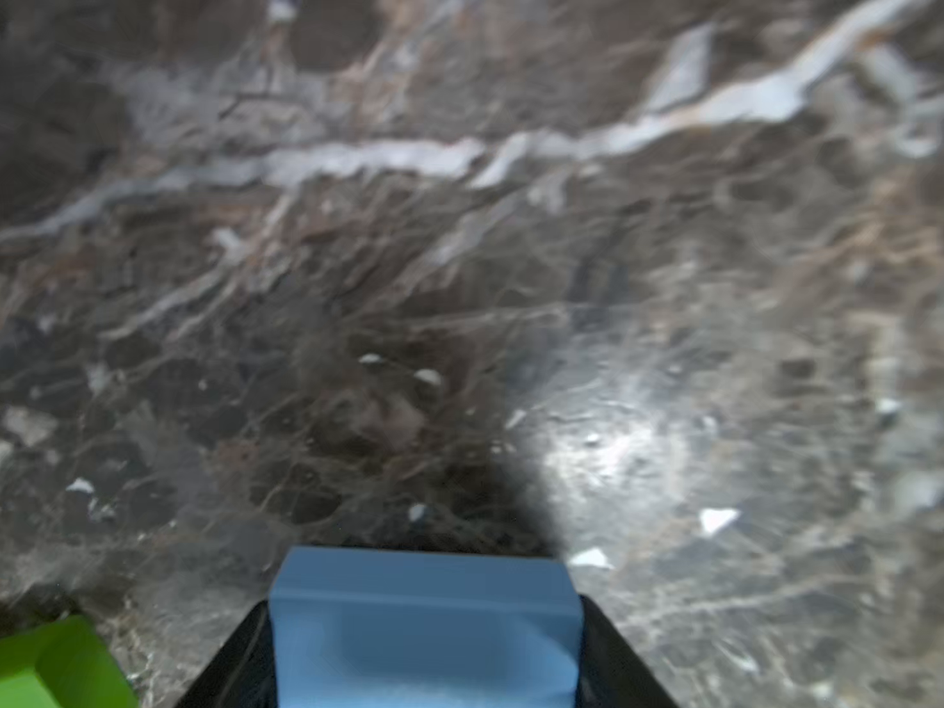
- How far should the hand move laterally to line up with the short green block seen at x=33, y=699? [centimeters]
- left by 8.2cm
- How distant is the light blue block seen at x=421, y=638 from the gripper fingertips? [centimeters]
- 1.8cm
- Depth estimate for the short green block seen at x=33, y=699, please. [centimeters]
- 9.3cm
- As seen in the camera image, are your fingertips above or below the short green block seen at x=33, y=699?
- above
